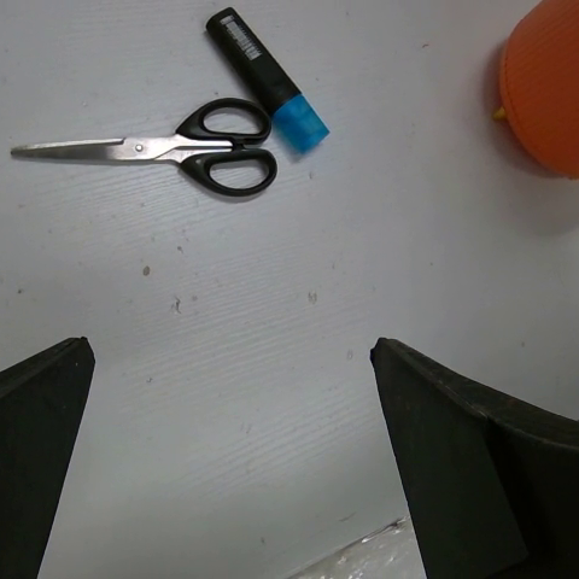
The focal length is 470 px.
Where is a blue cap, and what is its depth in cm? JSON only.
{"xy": [297, 120], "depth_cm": 30.4}
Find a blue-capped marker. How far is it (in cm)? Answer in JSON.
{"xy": [253, 63], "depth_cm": 30.2}
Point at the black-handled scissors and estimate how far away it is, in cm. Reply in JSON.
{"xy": [197, 147], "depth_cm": 29.4}
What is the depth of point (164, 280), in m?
0.284
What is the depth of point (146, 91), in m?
0.292
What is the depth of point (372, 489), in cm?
30.9
